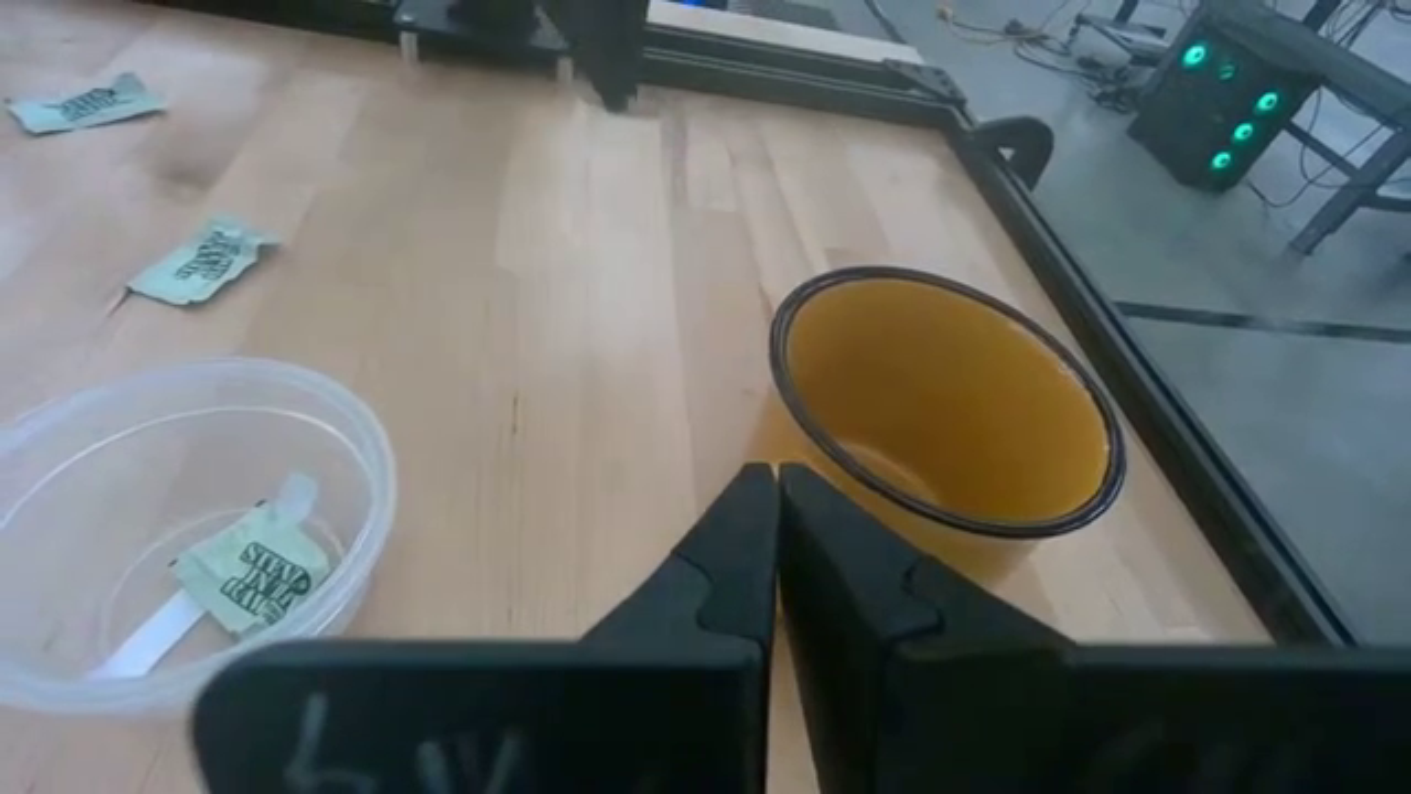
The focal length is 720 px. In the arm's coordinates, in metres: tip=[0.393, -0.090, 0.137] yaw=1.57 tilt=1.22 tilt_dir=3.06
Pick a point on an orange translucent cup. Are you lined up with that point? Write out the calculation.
Orange translucent cup: at (944, 415)
Where the gripper would land if lowered straight down: below the picture
Offset right in the picture ≈ 0.101 m
Offset up in the picture ≈ 0.133 m
Picture right, in the arm's axes = (cos(yaw), sin(yaw)) = (cos(1.57), sin(1.57)) = (0.001, 1.000)
Picture up, in the arm's axes = (-sin(yaw), cos(yaw)) = (-1.000, 0.001)
Move = offset right · picture right + offset up · picture up = 0.101 · (0.001, 1.000) + 0.133 · (-1.000, 0.001) = (-0.133, 0.101) m
Target = tip + move = (0.393, -0.090) + (-0.133, 0.101) = (0.260, 0.011) m
Distance to move = √((-0.133)² + 0.101²) = 0.167 m
Lined up (within 0.02 m)? 0.167 ≥ 0.02, so no
